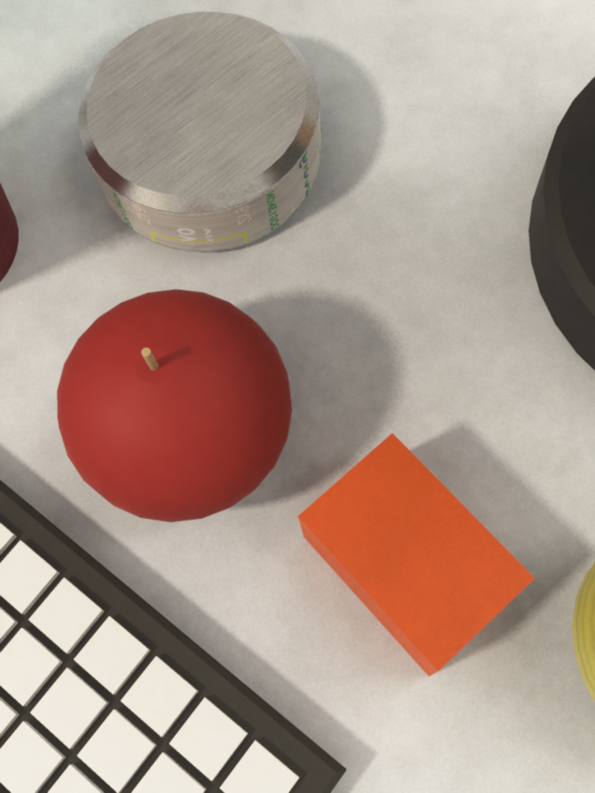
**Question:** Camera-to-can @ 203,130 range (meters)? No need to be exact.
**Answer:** 0.31 m

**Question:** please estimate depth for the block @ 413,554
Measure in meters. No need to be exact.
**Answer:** 0.26 m

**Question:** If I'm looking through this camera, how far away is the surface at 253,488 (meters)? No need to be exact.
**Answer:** 0.27 m

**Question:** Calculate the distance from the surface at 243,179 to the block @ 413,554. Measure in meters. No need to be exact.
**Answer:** 0.14 m

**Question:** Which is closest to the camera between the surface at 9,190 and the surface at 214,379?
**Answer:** the surface at 214,379

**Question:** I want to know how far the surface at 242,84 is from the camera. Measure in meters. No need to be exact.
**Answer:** 0.31 m

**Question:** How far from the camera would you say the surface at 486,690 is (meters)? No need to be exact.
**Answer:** 0.27 m

